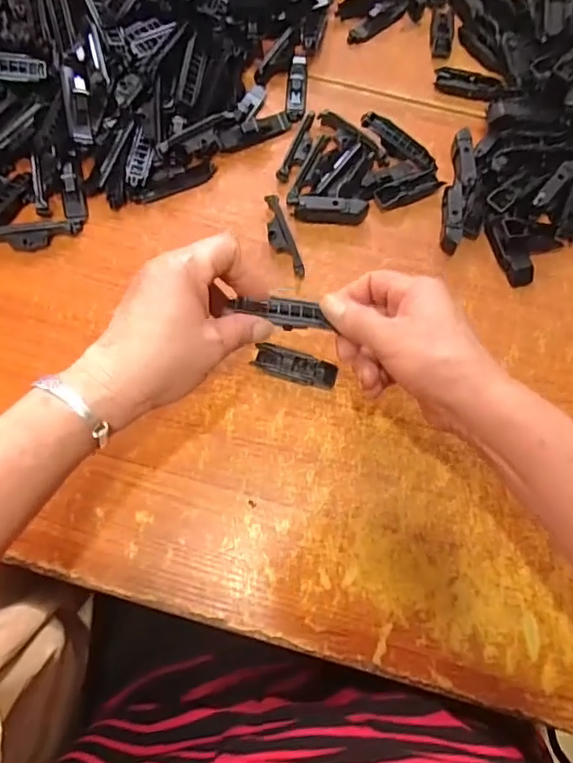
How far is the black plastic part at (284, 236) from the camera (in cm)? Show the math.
Edges: (267, 195), (300, 278)
Real span: about 7.8 cm
Span in the image = sqrt((300 - 267)^2 + (278 - 195)^2) = 89 px
Focal length: about 530 px
Depth = focal length * real span / span in the image = 530 * 7.8 / 89 = 46.4 cm
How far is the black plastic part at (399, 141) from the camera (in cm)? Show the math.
Edges: (364, 114), (435, 171)
Real span: about 8.4 cm
Span in the image = sqrt((435 - 364)^2 + (171 - 114)^2) = 91 px
Depth = focal length * real span / span in the image = 530 * 8.4 / 91 = 48.9 cm
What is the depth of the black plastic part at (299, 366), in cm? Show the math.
Edges: (256, 355), (336, 379)
Real span: about 6.6 cm
Span in the image = sqrt((336 - 256)^2 + (379 - 355)^2) = 84 px
Depth = focal length * real span / span in the image = 530 * 6.6 / 84 = 41.6 cm
